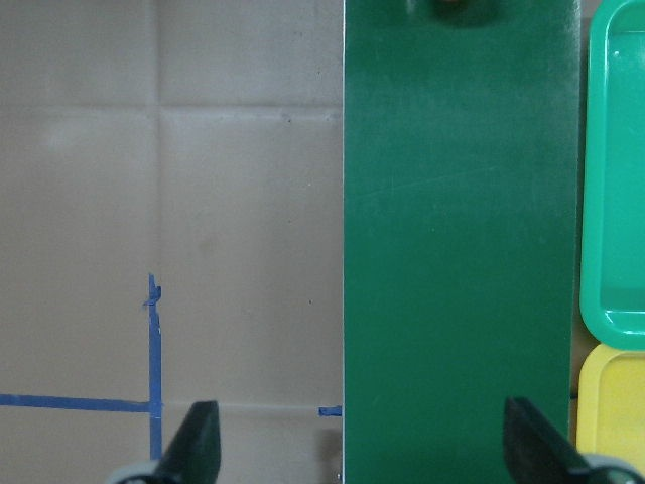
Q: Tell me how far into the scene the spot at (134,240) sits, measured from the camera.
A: 38.8 cm
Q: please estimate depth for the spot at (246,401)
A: 39.0 cm
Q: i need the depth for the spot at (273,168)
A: 37.8 cm
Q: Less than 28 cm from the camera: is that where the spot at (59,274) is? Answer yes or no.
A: No
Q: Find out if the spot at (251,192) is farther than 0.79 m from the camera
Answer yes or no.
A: No
